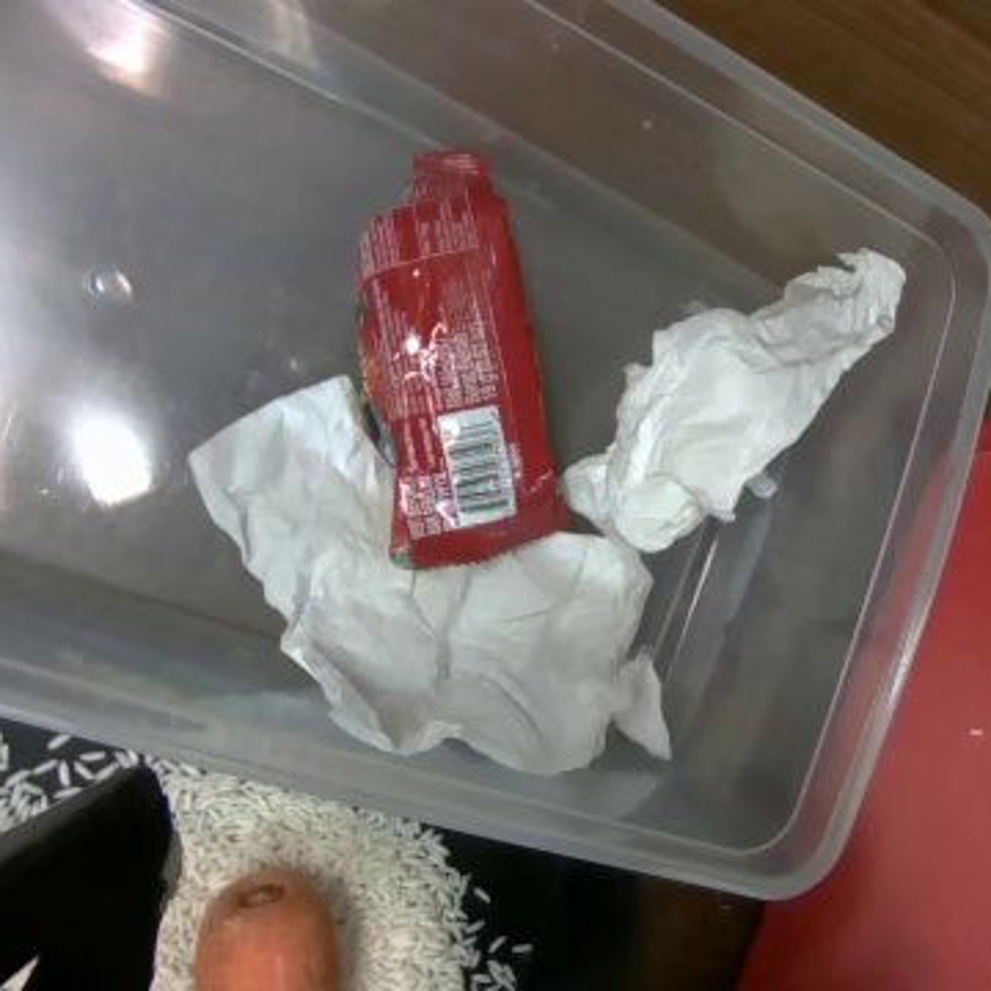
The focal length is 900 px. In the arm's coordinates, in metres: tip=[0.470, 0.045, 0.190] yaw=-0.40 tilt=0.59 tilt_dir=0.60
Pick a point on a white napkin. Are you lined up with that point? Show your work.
White napkin: pixel (474, 651)
Spot straight below the gripper: (409, 639)
Offset right in the image ≈ 0.020 m
Offset up in the image ≈ -0.004 m
Image right, in the arm's axes = (cos(yaw), sin(yaw)) = (cos(-0.40), sin(-0.40)) = (0.921, -0.389)
Image up, in the arm's axes = (-sin(yaw), cos(yaw)) = (0.389, 0.921)
Move = offset right × image right + offset up × image up = 0.020 × (0.921, -0.389) + (-0.004) × (0.389, 0.921) = (0.017, -0.011) m
New position = tip + move = (0.470, 0.045) + (0.017, -0.011) = (0.487, 0.034) m
Length of the move = √(0.017² + (-0.011)²) = 0.02025 m
Lined up (within 0.02 m)? 0.02025 ≥ 0.02, so no
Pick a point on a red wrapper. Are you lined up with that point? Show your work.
Red wrapper: pixel (450, 356)
Spot straight below the gripper: (409, 639)
Offset right in the image ≈ 0.010 m
Offset up in the image ≈ 0.079 m
Image right, in the arm's axes = (cos(yaw), sin(yaw)) = (cos(-0.40), sin(-0.40)) = (0.921, -0.389)
Image up, in the arm's axes = (-sin(yaw), cos(yaw)) = (0.389, 0.921)
Move = offset right × image right + offset up × image up = 0.010 × (0.921, -0.389) + 0.079 × (0.389, 0.921) = (0.040, 0.069) m
New position = tip + move = (0.470, 0.045) + (0.040, 0.069) = (0.510, 0.114) m
Length of the move = √(0.040² + 0.069²) = 0.080 m
Lined up (within 0.02 m)? 0.080 ≥ 0.02, so no
